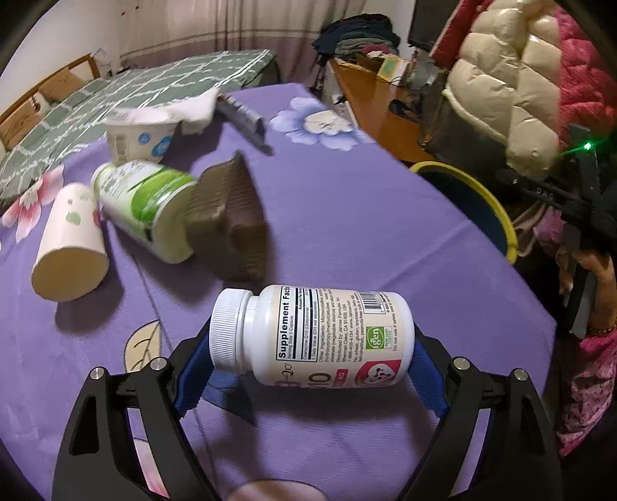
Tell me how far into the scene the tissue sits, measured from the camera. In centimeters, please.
21
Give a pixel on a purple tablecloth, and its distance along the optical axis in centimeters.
column 347, row 215, 20cm
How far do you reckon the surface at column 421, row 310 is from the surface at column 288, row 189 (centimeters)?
15
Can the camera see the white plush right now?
no
